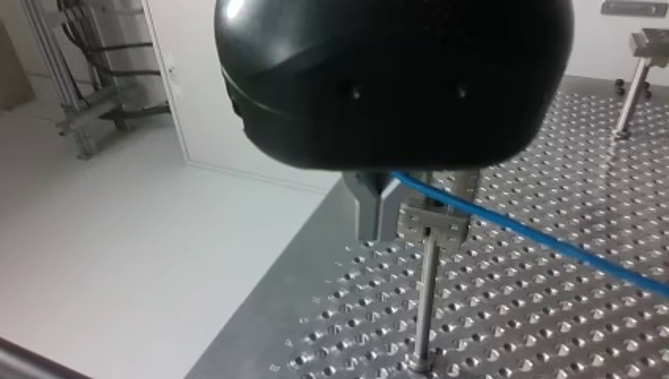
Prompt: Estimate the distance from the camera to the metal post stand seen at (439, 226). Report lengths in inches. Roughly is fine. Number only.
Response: 9

